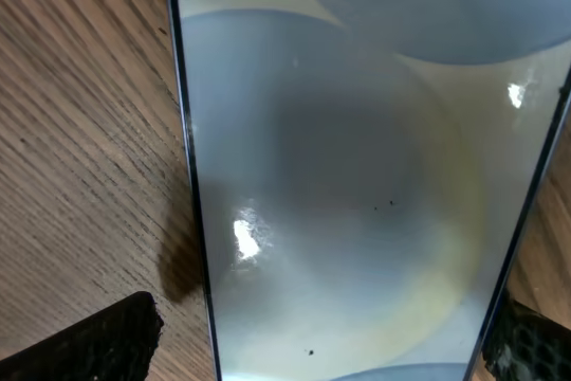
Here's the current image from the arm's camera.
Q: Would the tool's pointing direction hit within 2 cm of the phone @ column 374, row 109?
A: No.
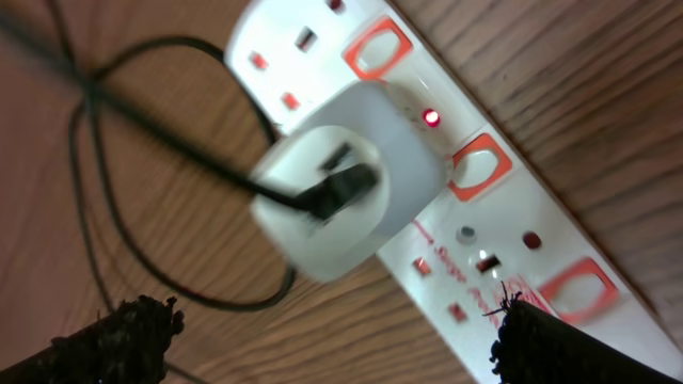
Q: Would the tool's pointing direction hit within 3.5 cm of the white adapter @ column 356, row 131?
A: No.
